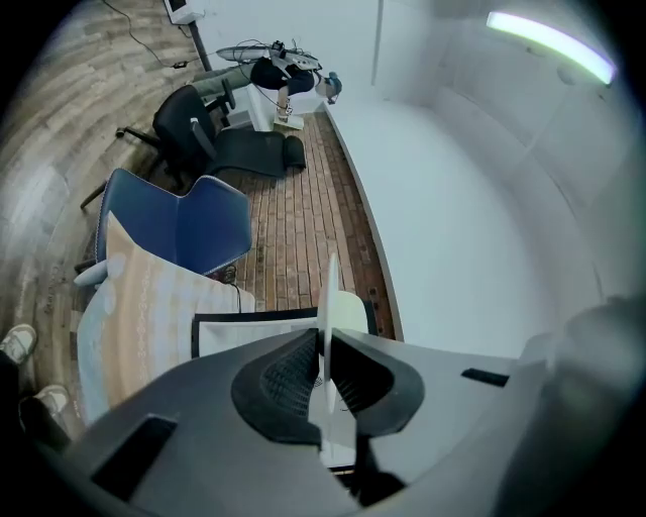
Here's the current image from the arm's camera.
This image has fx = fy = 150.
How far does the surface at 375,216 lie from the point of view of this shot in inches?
roughly 29.0 in

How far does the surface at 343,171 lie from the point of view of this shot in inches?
roughly 42.2 in

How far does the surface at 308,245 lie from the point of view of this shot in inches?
roughly 33.3 in

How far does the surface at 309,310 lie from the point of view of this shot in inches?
roughly 12.9 in

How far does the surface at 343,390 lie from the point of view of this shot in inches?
roughly 3.1 in

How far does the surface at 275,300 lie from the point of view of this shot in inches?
roughly 29.0 in

